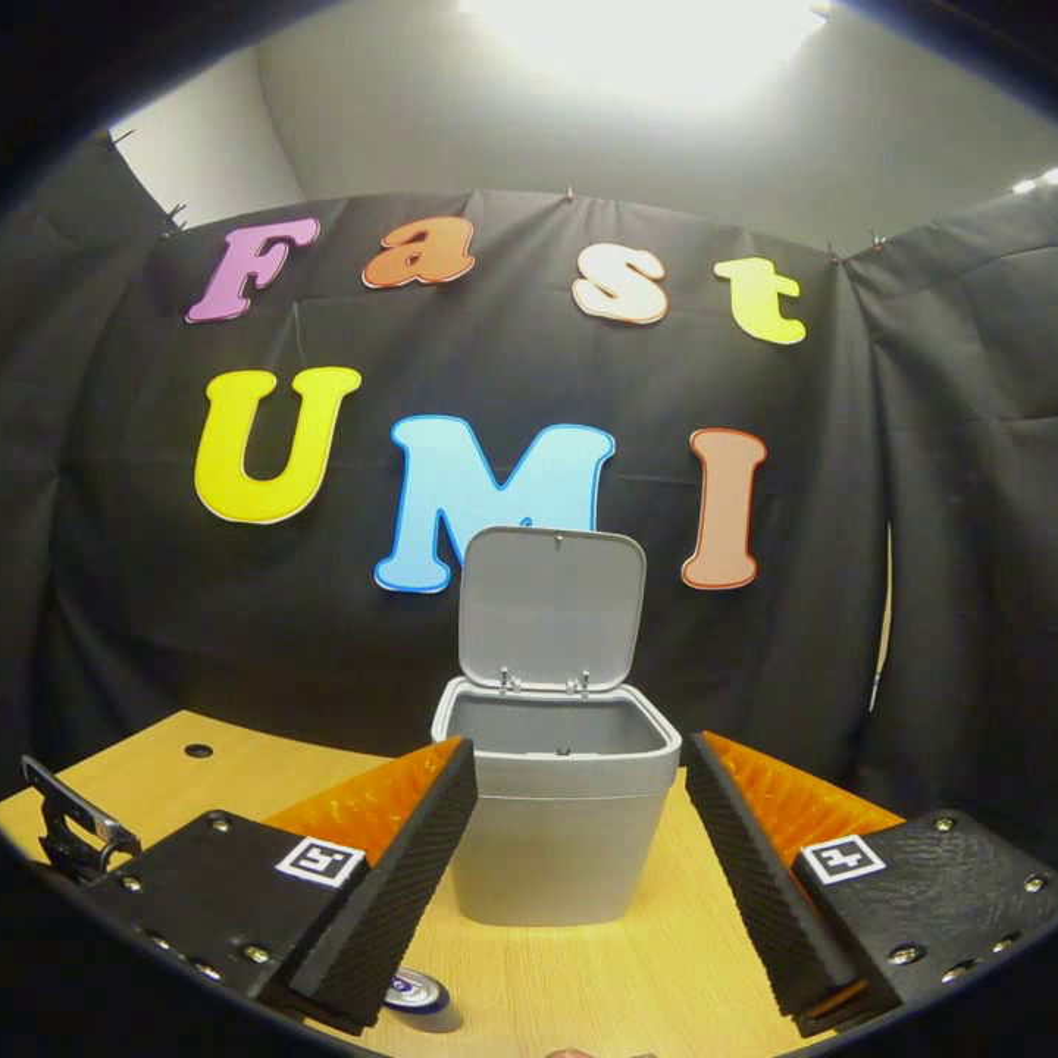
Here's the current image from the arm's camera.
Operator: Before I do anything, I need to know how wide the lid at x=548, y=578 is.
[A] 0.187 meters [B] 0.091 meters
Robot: A
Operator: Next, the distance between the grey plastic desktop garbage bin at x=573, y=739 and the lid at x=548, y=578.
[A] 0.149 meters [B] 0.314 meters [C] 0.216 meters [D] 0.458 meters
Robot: C
